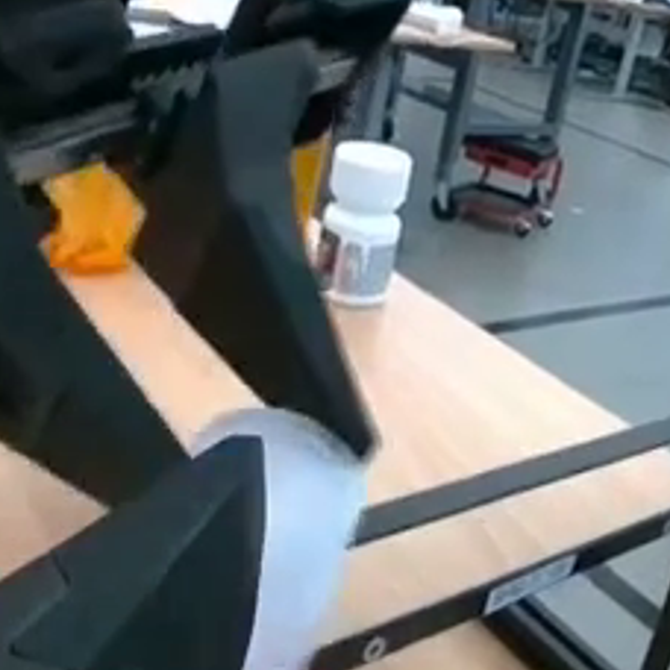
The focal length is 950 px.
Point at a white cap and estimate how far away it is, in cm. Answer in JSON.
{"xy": [368, 180], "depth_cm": 40.8}
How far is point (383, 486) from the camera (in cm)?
30.0
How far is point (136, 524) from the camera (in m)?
0.08
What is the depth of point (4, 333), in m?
0.15
